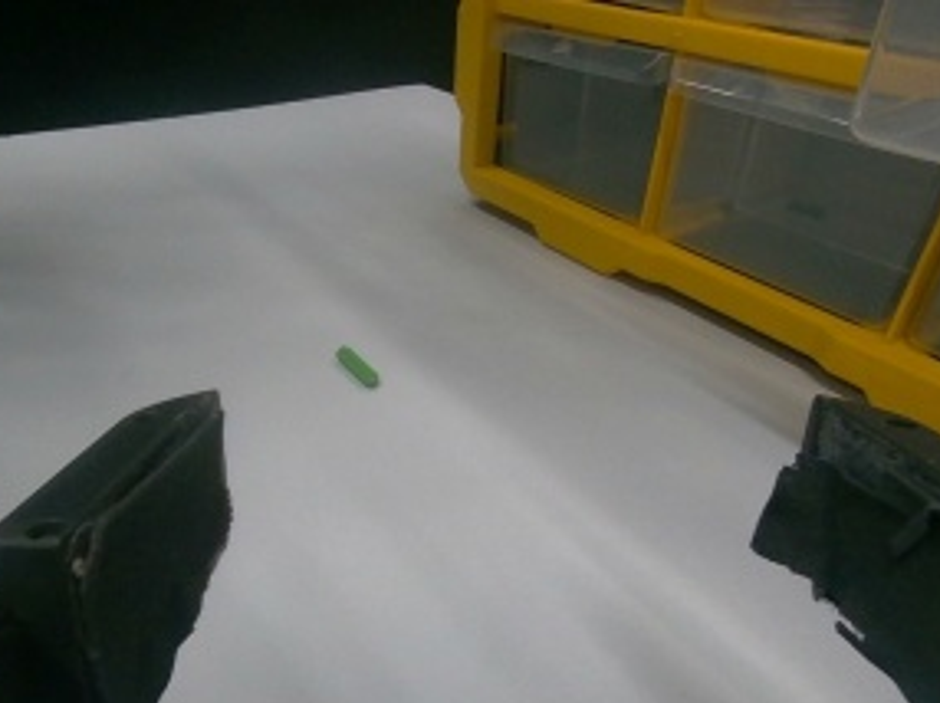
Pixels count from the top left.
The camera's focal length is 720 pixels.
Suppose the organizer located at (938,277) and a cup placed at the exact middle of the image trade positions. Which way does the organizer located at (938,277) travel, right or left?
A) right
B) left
B) left
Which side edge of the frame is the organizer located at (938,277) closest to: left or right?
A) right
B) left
A) right
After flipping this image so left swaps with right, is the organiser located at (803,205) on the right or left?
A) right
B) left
B) left
